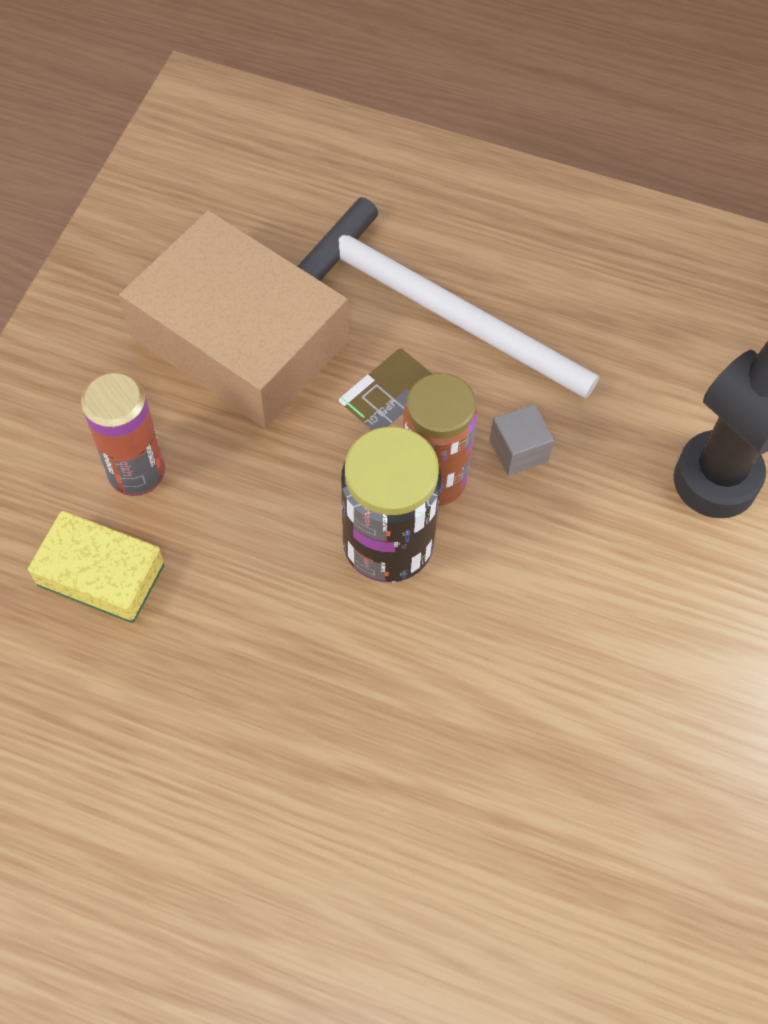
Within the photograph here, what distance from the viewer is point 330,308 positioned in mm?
1198

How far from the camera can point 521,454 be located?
1.170 metres

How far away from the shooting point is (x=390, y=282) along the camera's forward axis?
1.278 meters

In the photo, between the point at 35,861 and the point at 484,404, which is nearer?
the point at 35,861

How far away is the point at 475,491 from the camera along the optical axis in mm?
1193

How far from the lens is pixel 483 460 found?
1208 millimetres

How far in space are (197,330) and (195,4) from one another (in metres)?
1.460

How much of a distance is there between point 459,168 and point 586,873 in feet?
2.415

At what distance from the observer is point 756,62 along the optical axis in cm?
236.4

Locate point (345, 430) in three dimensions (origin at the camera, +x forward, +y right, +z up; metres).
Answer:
(1.220, -0.036, 0.077)

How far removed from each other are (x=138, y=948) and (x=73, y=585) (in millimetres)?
303

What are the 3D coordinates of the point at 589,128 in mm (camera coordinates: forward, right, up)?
(2285, 363, 678)

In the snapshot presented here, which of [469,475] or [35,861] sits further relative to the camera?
[469,475]

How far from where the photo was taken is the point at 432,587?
1149mm

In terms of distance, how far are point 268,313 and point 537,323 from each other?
27.2 cm

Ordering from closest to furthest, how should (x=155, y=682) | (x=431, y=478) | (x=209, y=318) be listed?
(x=431, y=478), (x=155, y=682), (x=209, y=318)

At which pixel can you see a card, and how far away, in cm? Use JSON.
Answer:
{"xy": [384, 390], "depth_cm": 124.0}

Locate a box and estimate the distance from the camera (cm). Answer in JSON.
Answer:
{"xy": [236, 317], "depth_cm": 119.2}

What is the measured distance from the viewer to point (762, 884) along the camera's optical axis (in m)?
1.037
